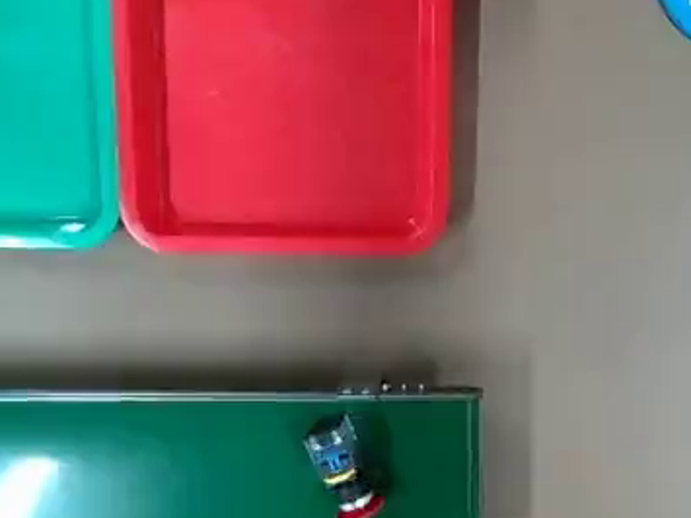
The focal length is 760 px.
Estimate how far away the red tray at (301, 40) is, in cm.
58.9
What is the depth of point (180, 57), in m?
0.612
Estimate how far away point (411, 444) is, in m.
0.588
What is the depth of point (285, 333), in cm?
64.8
